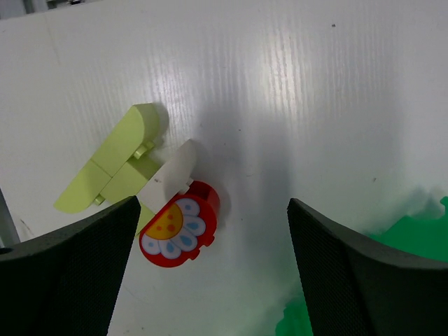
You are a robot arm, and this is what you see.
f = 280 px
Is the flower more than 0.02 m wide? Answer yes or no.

yes

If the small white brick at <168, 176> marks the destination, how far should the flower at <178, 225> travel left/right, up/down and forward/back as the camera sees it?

0.005 m to the left, 0.034 m up, 0.009 m back

